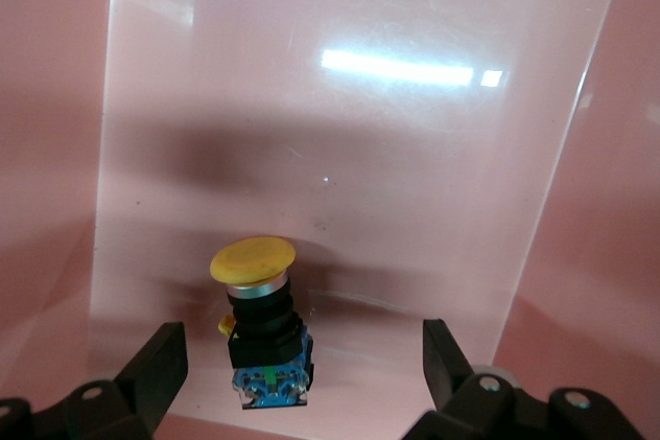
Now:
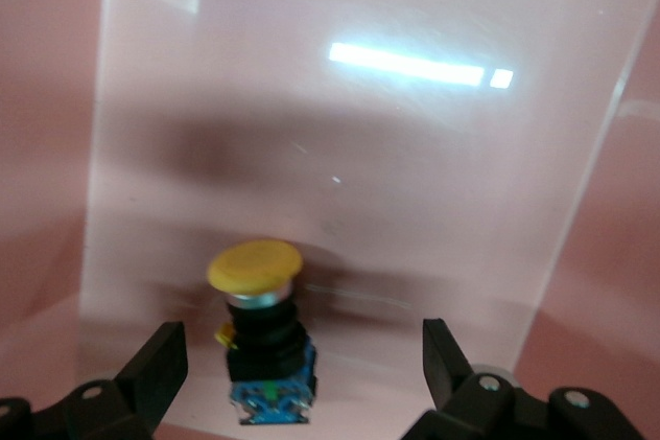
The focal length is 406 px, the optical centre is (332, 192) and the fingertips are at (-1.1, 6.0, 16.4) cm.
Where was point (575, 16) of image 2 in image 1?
[538, 23]
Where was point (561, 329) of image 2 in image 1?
[536, 312]
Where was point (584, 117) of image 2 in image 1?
[550, 115]
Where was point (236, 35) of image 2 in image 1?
[230, 47]
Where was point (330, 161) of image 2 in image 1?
[320, 162]
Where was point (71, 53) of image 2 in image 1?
[80, 70]
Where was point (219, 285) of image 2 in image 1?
[221, 278]
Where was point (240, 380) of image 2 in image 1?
[242, 367]
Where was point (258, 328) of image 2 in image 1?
[257, 317]
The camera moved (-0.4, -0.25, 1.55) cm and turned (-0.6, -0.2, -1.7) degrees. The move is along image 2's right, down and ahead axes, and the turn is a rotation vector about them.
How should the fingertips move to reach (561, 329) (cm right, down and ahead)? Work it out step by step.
Match in image 1: (536, 312)
Lens distortion: small
With the camera's turn undone = (536, 312) rotated by (0.6, 0.2, 1.7) degrees = (534, 314)
Parallax in x = 534 − 561 = -27 px
Pixels from centre = 534 − 332 = 202 px
Depth = (focal length × move right − pixels from centre × move ahead) ÷ parallax = (406 × (-0.4) − 202 × 1.55) ÷ (-27) = (-162.4 − 313.1) ÷ (-27) = -475.5 ÷ (-27) = 17.6 cm
Right of the camera ≈ 10.1 cm
Down from the camera ≈ 6.0 cm
Offset = (right, down, depth) − fingertips = (10.1, 6.0, 17.6) − (-1.1, 6.0, 16.4) = (11.2, 0.0, 1.2) cm
Is that point where the fingertips would close? no
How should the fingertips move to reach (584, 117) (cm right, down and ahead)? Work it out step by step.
Match in image 1: (550, 115)
Lens distortion: small
With the camera's turn undone = (550, 115) rotated by (0.6, 0.2, 1.7) degrees = (555, 117)
Parallax in x = 555 − 584 = -29 px
Pixels from centre = 555 − 332 = 223 px
Depth = (focal length × move right − pixels from centre × move ahead) ÷ parallax = (406 × (-0.4) − 223 × 1.55) ÷ (-29) = (-162.4 − 345.65) ÷ (-29) = -508.05 ÷ (-29) = 17.5 cm
Right of the camera ≈ 11.0 cm
Down from the camera ≈ -3.3 cm
Offset = (right, down, depth) − fingertips = (11.0, -3.3, 17.5) − (-1.1, 6.0, 16.4) = (12.1, -9.3, 1.1) cm
Is that point where the fingertips would close? no
